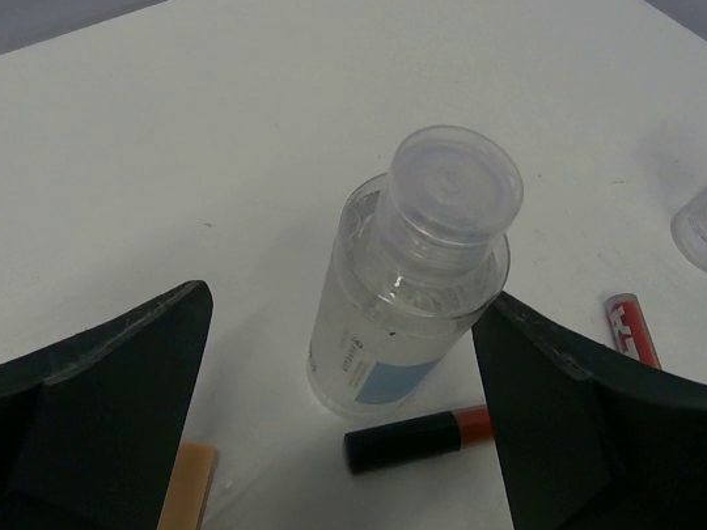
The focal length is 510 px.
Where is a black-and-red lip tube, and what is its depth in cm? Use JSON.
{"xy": [416, 436], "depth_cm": 17.0}
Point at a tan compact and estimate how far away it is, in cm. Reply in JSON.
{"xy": [183, 495], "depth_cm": 14.8}
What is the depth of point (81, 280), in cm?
18.8
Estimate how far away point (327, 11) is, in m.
0.299
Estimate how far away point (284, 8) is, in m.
0.293
